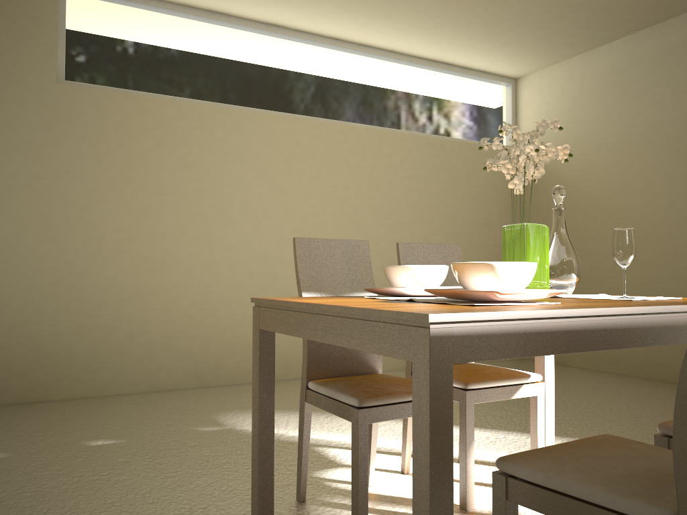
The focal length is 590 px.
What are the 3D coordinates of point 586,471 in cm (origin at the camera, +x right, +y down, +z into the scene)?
(48, 42, 117)

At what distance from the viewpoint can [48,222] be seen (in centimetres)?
409

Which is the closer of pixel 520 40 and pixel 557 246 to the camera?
pixel 557 246

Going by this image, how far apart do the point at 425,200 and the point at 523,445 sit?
302 cm

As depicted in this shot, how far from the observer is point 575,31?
5.15 meters

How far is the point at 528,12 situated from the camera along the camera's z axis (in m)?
4.79

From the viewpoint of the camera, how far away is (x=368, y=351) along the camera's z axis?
1.37 meters

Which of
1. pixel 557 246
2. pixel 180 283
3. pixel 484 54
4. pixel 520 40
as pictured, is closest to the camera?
pixel 557 246

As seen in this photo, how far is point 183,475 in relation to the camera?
2580 millimetres

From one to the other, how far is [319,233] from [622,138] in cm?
282

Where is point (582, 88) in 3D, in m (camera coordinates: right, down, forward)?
(2.27, -1.61, 5.67)

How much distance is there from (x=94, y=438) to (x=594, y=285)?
4.39 m

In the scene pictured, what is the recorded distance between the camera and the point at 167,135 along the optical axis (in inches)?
177

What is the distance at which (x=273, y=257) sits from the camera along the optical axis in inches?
193

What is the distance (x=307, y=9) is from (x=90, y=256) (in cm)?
254

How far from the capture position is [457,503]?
2262 millimetres

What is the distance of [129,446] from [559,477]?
243 centimetres

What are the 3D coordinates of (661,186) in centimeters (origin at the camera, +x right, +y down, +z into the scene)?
(265, -59, 495)

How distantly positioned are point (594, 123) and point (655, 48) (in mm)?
786

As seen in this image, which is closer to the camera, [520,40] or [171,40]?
[171,40]

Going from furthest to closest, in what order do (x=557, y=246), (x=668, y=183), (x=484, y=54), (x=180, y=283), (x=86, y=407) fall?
(x=484, y=54)
(x=668, y=183)
(x=180, y=283)
(x=86, y=407)
(x=557, y=246)

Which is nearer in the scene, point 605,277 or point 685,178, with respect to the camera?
point 685,178

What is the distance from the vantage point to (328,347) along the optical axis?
7.50 ft
